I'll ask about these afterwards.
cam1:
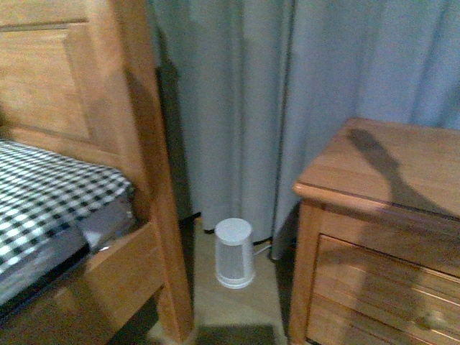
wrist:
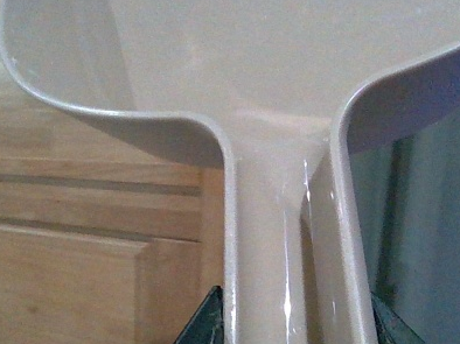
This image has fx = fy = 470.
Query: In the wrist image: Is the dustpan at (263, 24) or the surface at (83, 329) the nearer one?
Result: The dustpan at (263, 24) is nearer the lens.
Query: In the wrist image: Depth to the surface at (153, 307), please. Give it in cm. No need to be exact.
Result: It's 57 cm away.
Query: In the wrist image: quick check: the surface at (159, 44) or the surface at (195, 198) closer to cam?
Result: The surface at (159, 44) is closest.
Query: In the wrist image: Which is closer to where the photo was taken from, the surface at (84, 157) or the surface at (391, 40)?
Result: I'd say the surface at (391, 40).
